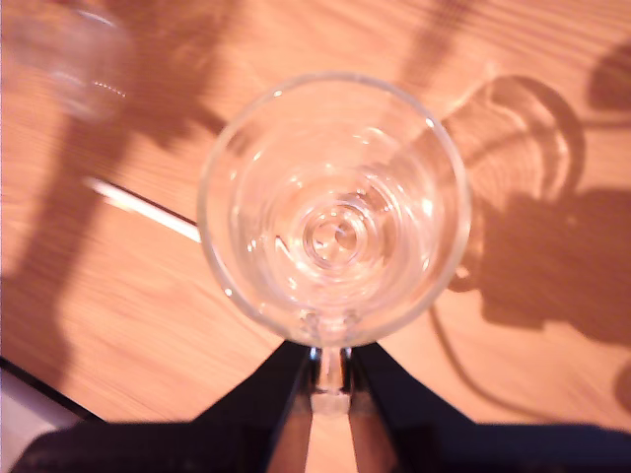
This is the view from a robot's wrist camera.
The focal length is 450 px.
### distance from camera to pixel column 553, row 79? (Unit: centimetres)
21.3 centimetres

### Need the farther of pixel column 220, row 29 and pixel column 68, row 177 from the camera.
pixel column 68, row 177

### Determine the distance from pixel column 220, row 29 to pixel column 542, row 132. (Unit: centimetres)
19.0 centimetres

